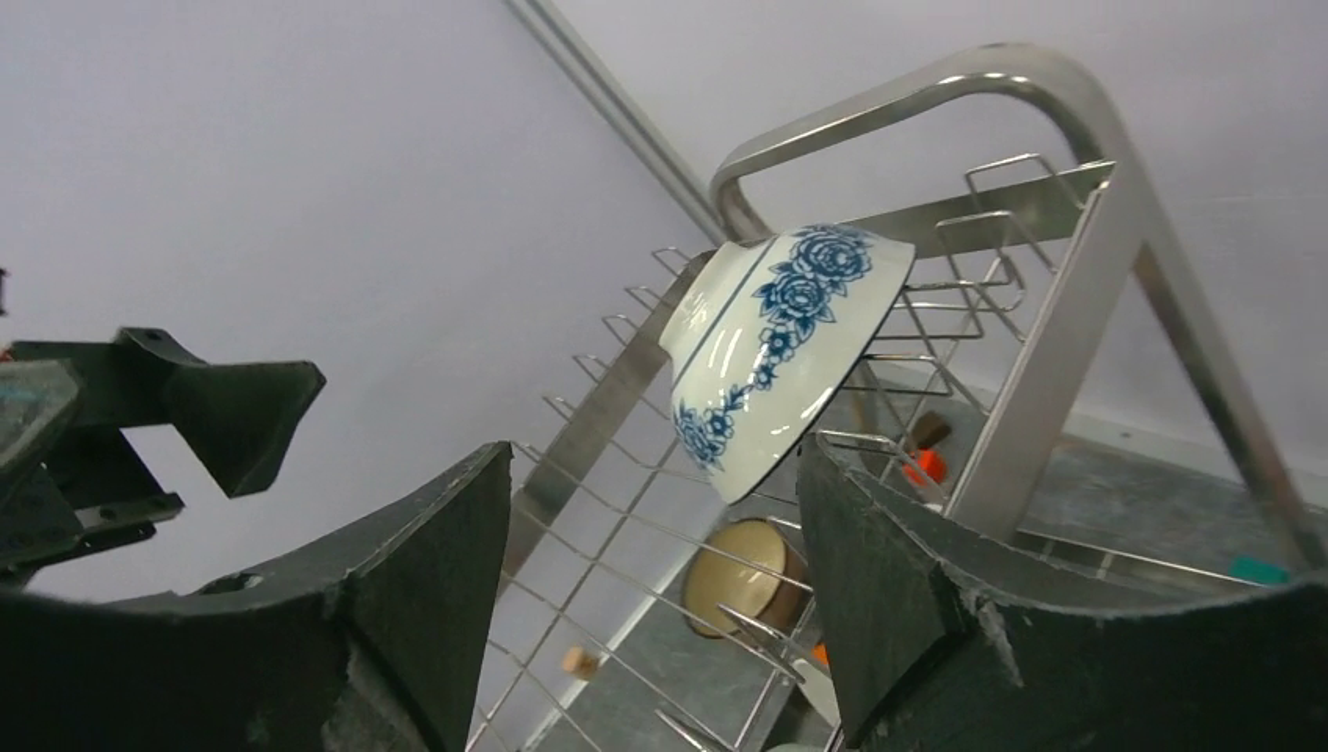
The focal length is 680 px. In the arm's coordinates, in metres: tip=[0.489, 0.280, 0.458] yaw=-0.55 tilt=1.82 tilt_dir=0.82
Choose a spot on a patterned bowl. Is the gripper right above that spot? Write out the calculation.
Patterned bowl: pixel (782, 312)
Spot straight below the gripper: below the image
Offset right in the image ≈ 0.029 m
Offset up in the image ≈ 0.074 m
Image right, in the arm's axes = (cos(yaw), sin(yaw)) = (cos(-0.55), sin(-0.55)) = (0.853, -0.523)
Image up, in the arm's axes = (-sin(yaw), cos(yaw)) = (0.523, 0.853)
Move = offset right × image right + offset up × image up = 0.029 × (0.853, -0.523) + 0.074 × (0.523, 0.853) = (0.063, 0.048) m
Target = tip + move = (0.489, 0.280) + (0.063, 0.048) = (0.552, 0.328) m
Length of the move = √(0.063² + 0.048²) = 0.079 m
Lined up (within 0.02 m)? 0.079 ≥ 0.02, so no
